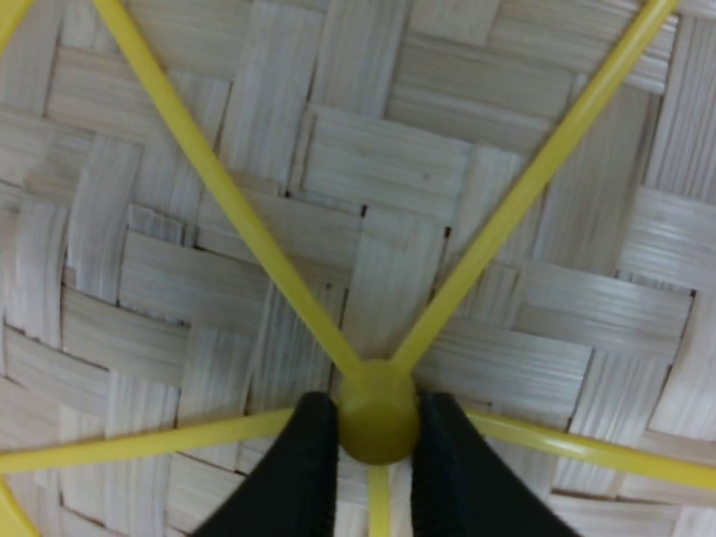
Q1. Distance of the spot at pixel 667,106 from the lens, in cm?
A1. 11.2

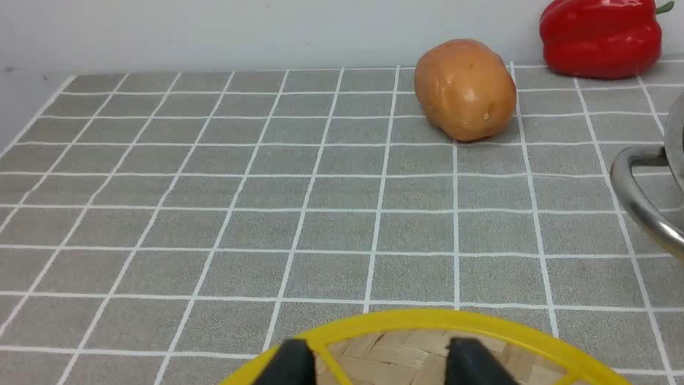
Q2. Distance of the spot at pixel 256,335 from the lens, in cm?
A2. 30.4

